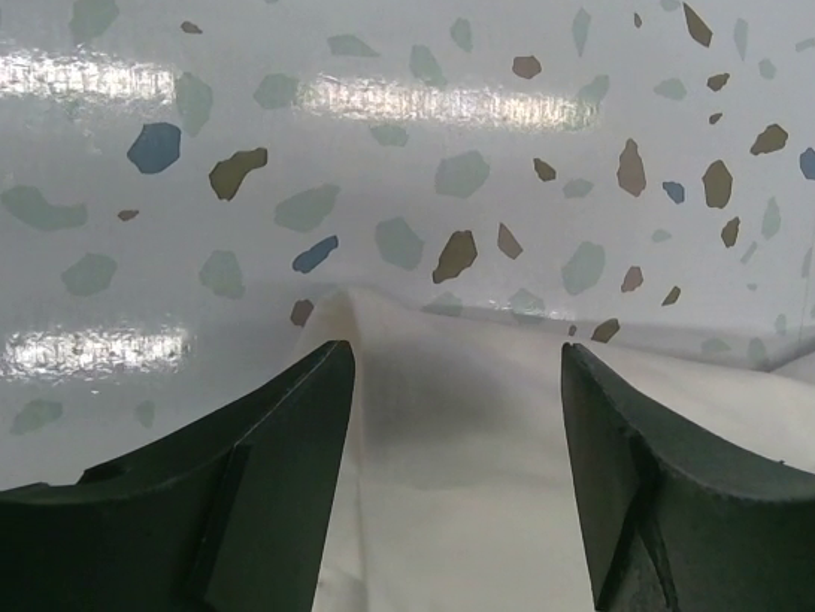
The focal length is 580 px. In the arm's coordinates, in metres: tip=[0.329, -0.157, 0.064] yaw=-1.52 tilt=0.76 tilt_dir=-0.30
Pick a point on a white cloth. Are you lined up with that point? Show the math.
White cloth: at (456, 511)
Where the gripper would land if lowered straight down: (417, 315)
Offset right in the picture ≈ 0.012 m
Offset up in the picture ≈ -0.073 m
Picture right, in the arm's axes = (cos(yaw), sin(yaw)) = (cos(-1.52), sin(-1.52)) = (0.051, -0.999)
Picture up, in the arm's axes = (-sin(yaw), cos(yaw)) = (0.999, 0.051)
Move = offset right · picture right + offset up · picture up = 0.012 · (0.051, -0.999) + (-0.073) · (0.999, 0.051) = (-0.072, -0.016) m
Goal = tip + move = (0.329, -0.157) + (-0.072, -0.016) = (0.257, -0.173) m
Distance to move = √((-0.072)² + (-0.016)²) = 0.074 m
Lined up (within 0.02 m)? 0.074 ≥ 0.02, so no
